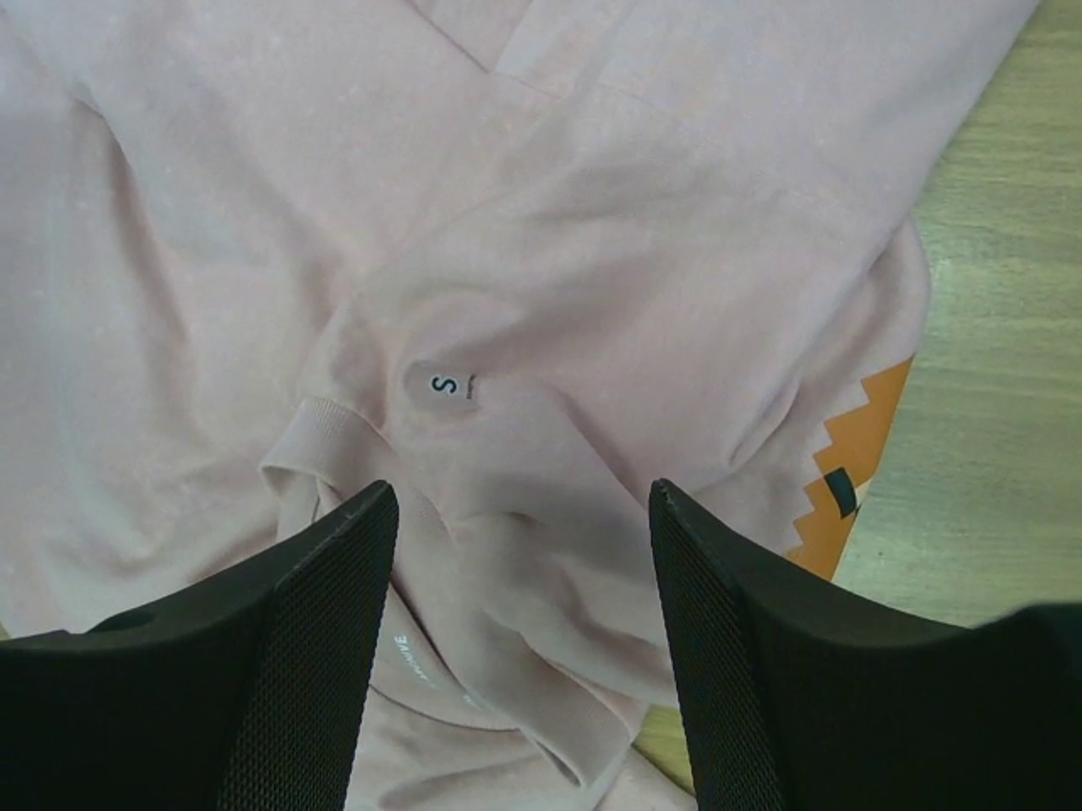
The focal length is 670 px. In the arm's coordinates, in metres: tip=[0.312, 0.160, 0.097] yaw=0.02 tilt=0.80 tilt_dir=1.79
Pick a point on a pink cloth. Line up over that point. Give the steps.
Pink cloth: pixel (519, 261)
Where the gripper would land: (574, 444)
Gap right in the image ≈ -0.013 m
Gap up in the image ≈ 0.059 m
Image right, in the arm's axes = (cos(yaw), sin(yaw)) = (cos(0.02), sin(0.02)) = (1.000, 0.020)
Image up, in the arm's axes = (-sin(yaw), cos(yaw)) = (-0.020, 1.000)
Move = gap right · image right + gap up · image up = -0.013 · (1.000, 0.020) + 0.059 · (-0.020, 1.000) = (-0.014, 0.059) m
Goal = tip + move = (0.312, 0.160) + (-0.014, 0.059) = (0.298, 0.219) m
Length of the move = √((-0.014)² + 0.059²) = 0.061 m
Already lined up (within 0.02 m)? 0.061 ≥ 0.02, so no
